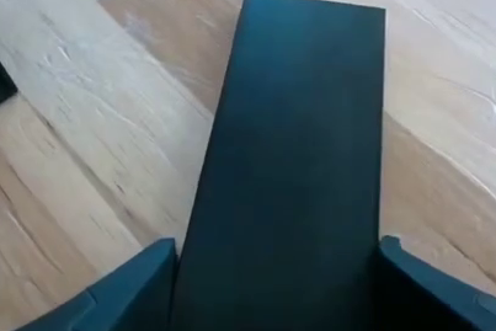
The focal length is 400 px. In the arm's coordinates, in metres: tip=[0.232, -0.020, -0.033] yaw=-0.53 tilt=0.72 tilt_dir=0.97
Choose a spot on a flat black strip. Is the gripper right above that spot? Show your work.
Flat black strip: at (297, 154)
Going straight down, the gripper lands at: (273, 259)
Error right in the image ≈ 0.005 m
Error up in the image ≈ 0.025 m
Image right, in the arm's axes = (cos(yaw), sin(yaw)) = (cos(-0.53), sin(-0.53)) = (0.863, -0.506)
Image up, in the arm's axes = (-sin(yaw), cos(yaw)) = (0.506, 0.863)
Move = error right × image right + error up × image up = 0.005 × (0.863, -0.506) + 0.025 × (0.506, 0.863) = (0.017, 0.019) m
Goal = tip + move = (0.232, -0.020) + (0.017, 0.019) = (0.249, -0.001) m
Length of the move = √(0.017² + 0.019²) = 0.025 m
Lined up (within 0.02 m)? 0.025 ≥ 0.02, so no
